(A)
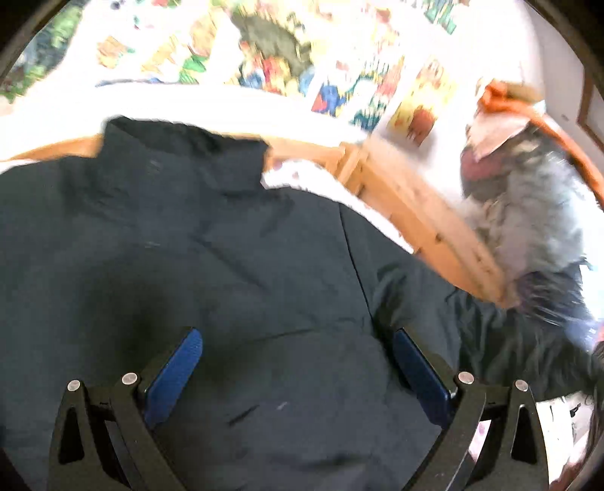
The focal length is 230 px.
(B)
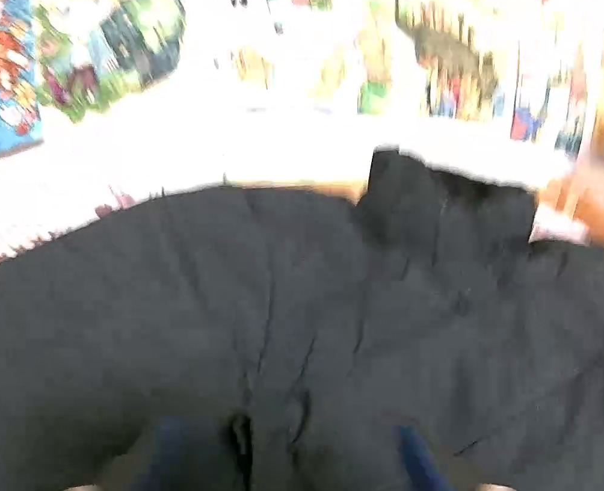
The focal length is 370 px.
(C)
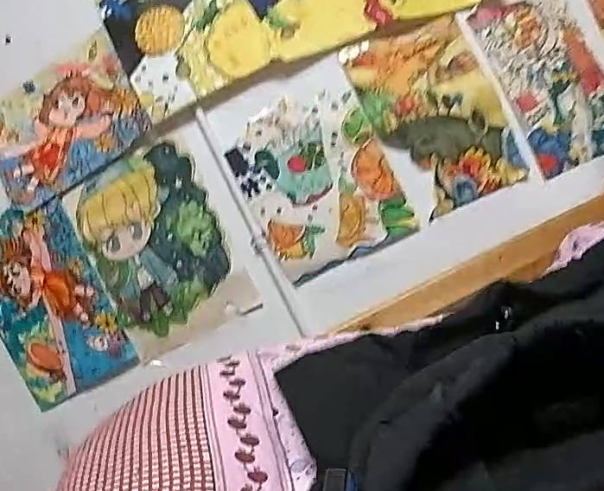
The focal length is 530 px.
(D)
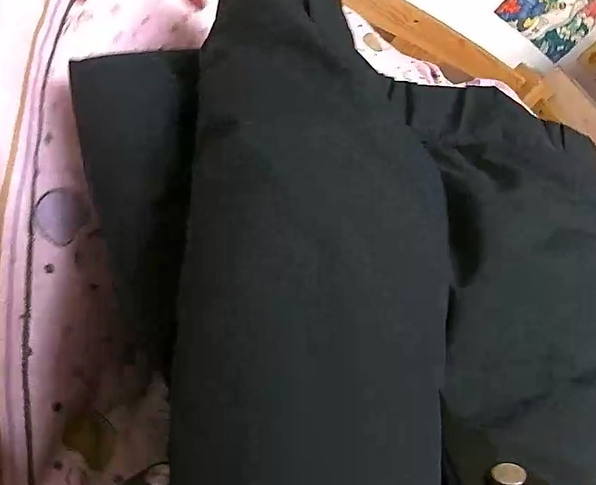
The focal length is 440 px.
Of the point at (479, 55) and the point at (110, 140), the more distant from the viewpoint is the point at (479, 55).
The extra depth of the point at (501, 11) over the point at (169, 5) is 479mm.
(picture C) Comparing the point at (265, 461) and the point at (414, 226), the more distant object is the point at (414, 226).
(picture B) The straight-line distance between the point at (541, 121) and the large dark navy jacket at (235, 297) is 761mm.
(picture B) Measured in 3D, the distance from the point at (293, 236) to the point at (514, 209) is 263mm.
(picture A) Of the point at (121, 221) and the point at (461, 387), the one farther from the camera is the point at (121, 221).
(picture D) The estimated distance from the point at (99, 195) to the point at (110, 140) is 17mm.
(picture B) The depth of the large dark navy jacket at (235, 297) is 204mm.
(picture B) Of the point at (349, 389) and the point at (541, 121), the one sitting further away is the point at (541, 121).
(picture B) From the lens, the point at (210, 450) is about 136mm away.
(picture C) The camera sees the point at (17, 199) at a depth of 903mm.
